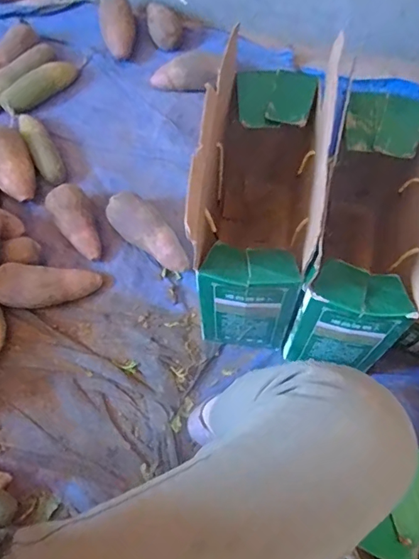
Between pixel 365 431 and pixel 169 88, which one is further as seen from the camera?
pixel 169 88

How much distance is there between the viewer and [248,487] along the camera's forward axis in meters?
0.300

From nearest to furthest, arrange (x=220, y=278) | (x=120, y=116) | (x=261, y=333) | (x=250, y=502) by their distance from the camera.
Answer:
(x=250, y=502), (x=220, y=278), (x=261, y=333), (x=120, y=116)

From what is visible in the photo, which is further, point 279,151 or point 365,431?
point 279,151

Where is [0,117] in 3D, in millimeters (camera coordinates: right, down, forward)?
(-428, -331, 982)

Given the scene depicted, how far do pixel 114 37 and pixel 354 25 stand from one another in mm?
529

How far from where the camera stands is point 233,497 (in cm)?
29.9

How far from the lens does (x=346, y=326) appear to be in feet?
1.997

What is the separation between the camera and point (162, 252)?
825 mm

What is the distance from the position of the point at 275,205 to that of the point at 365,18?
501 mm

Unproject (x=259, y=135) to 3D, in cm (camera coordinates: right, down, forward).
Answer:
(9.2, -26.6, 87.5)

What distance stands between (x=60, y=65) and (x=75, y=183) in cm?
31.2

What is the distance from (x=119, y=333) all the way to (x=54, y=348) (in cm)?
10.9

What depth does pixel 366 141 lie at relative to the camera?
27.88 inches

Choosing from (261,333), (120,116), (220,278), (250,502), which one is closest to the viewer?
(250,502)

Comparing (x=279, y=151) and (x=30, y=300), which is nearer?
(x=30, y=300)

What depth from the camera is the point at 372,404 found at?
0.307 m

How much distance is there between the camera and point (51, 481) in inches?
27.37

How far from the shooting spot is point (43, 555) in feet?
1.124

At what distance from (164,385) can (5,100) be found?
674 mm

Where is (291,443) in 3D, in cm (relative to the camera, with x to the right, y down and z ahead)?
(5.5, 11.0, 30.9)

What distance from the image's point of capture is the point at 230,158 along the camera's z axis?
90.2cm

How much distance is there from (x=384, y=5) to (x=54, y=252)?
0.857 metres
